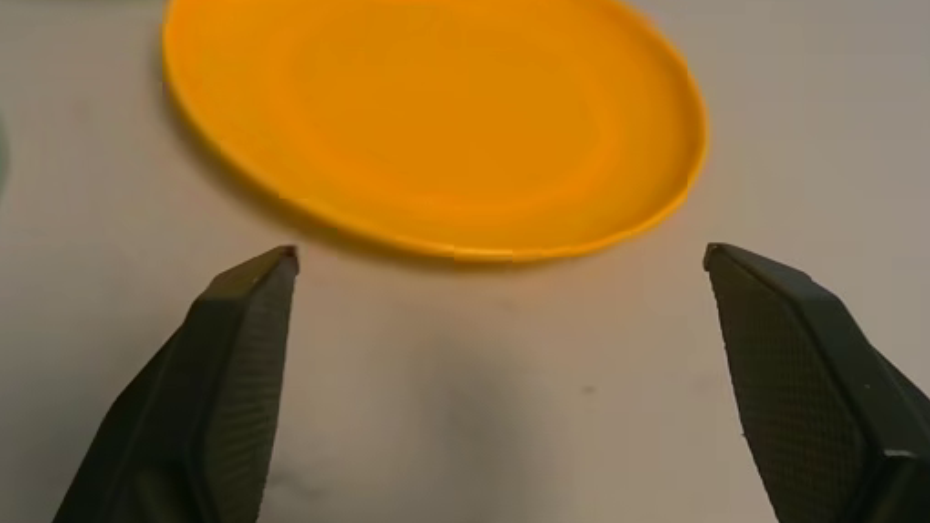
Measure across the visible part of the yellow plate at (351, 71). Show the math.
Physical span ≈ 18.8 cm
Edge pixels: (162, 25), (702, 159)
Span in pixels = √((702 − 162)² + (159 − 25)²) = 556 px
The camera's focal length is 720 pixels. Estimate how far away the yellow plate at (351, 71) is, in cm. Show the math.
Depth = focal length × physical span / span in pixels = 720 × 18.8 / 556 = 24.3 cm
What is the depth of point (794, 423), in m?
0.09
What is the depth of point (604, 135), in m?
0.27
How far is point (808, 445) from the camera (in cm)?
9.0
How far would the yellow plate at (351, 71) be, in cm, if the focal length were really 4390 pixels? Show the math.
Depth = focal length × physical span / span in pixels = 4390 × 18.8 / 556 = 148.4 cm
